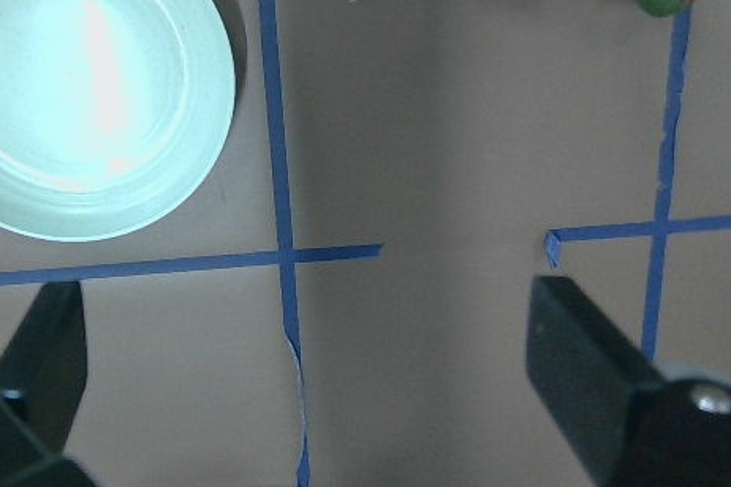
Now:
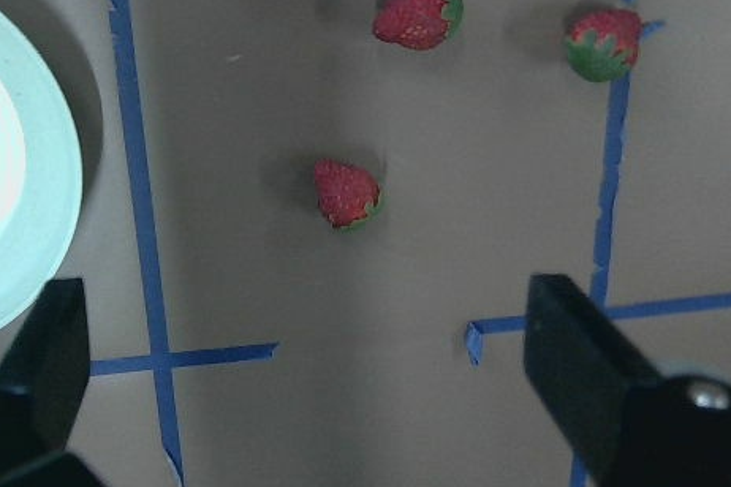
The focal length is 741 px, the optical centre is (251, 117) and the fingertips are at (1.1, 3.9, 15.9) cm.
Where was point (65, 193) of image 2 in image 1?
[218, 108]
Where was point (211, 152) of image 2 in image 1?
[333, 77]
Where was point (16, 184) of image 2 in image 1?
[179, 101]
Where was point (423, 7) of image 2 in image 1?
out of view
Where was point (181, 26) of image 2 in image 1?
out of view
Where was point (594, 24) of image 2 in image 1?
out of view
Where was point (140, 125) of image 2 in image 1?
[276, 53]
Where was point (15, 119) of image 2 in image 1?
[180, 48]
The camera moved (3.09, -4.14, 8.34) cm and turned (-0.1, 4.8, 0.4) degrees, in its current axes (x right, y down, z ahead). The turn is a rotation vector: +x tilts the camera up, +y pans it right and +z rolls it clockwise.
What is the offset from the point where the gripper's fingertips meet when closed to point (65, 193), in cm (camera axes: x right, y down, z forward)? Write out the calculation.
In image 1: (218, 108)
Lens distortion: small
Corrected for the turn = (218, 108) rotated by (0.1, -4.8, -0.4) degrees = (155, 107)
Parallax in x = 155 - 65 = 90 px
Pixels from centre = 155 - 251 = -96 px
Depth = (focal length * move right - pixels from centre * move ahead) / parallax = (741 * 3.09 - (-96) * 8.34) / 90 = (2289.69 - (-800.64)) / 90 = 3090.33 / 90 = 34.3 cm
Right of the camera = (x - centre x) * depth / focal length = (65 - 251) * 34.3 / 741 = -8.6 cm
Down from the camera = (y - centre y) * depth / focal length = (193 - 117) * 34.3 / 741 = 3.5 cm
From the fingertips = (right, down, depth) - fingertips = (-8.6, 3.5, 34.3) - (1.1, 3.9, 15.9) = (-9.7, -0.4, 18.4) cm
If I closed now, would that point be between the fingertips? no
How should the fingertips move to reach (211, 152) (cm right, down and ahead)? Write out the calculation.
In image 1: (333, 77)
Lens distortion: small
Corrected for the turn = (333, 77) rotated by (0.1, -4.8, -0.4) degrees = (270, 76)
Parallax in y = 76 - 152 = -76 px
Pixels from centre = 76 - 117 = -41 px
Depth = (focal length * move down - pixels from centre * move ahead) / parallax = (741 * (-4.14) - (-41) * 8.34) / (-76) = (-3067.74 - (-341.94)) / (-76) = -2725.8 / (-76) = 35.9 cm
Right of the camera = (x - centre x) * depth / focal length = (211 - 251) * 35.9 / 741 = -1.9 cm
Down from the camera = (y - centre y) * depth / focal length = (152 - 117) * 35.9 / 741 = 1.7 cm
From the fingertips = (right, down, depth) - fingertips = (-1.9, 1.7, 35.9) - (1.1, 3.9, 15.9) = (-3.0, -2.2, 20.0) cm
If I closed now, would that point be between the fingertips? no
